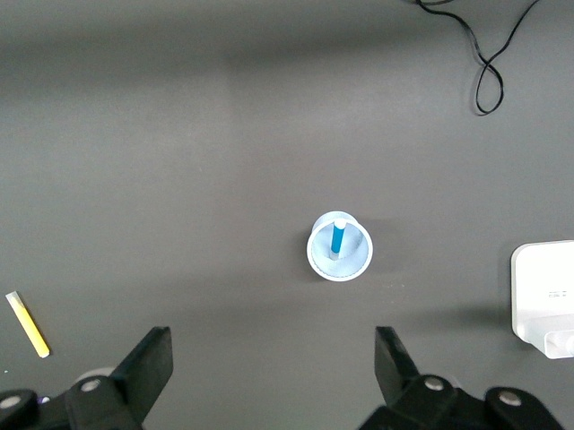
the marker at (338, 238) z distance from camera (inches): 20
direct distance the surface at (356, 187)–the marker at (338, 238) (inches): 4
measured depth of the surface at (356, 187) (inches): 22
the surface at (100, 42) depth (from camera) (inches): 22
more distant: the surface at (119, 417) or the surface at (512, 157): surface at (512, 157)
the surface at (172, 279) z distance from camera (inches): 24
